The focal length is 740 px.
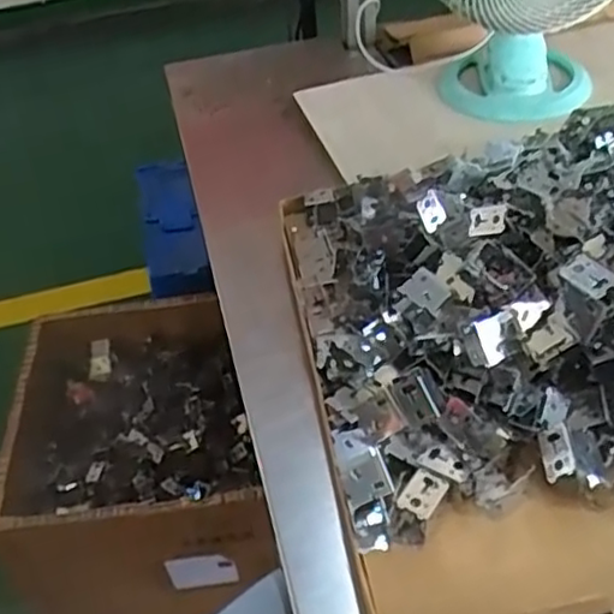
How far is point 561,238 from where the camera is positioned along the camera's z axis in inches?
22.06

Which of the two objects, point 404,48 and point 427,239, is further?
point 404,48

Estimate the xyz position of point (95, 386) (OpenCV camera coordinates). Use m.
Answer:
(-0.384, 0.142, 1.359)

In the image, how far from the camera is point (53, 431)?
1.270m

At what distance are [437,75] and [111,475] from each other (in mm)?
763

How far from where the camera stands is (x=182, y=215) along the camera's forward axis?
1.562m

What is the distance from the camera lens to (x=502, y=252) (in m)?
0.550

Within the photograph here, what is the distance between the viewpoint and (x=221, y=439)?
127.8cm

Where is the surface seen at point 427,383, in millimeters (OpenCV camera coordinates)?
(83, 53, 528)

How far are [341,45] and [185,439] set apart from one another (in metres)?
0.686

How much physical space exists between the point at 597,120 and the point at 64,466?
934 mm

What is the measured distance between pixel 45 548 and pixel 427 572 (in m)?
0.747

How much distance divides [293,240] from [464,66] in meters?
0.450

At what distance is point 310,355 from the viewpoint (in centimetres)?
60.4

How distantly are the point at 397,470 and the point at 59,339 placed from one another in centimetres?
99.9

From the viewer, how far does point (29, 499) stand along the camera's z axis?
1.183m

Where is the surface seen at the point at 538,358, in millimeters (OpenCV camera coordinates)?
(154, 34, 505)

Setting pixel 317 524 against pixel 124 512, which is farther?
pixel 124 512

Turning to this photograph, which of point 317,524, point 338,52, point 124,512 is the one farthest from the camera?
point 338,52

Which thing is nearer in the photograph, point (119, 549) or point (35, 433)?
point (119, 549)

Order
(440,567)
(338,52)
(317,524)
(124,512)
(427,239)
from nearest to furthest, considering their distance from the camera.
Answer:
(440,567) → (317,524) → (427,239) → (124,512) → (338,52)

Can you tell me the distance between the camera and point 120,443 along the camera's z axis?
3.954 feet

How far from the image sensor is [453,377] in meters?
0.559
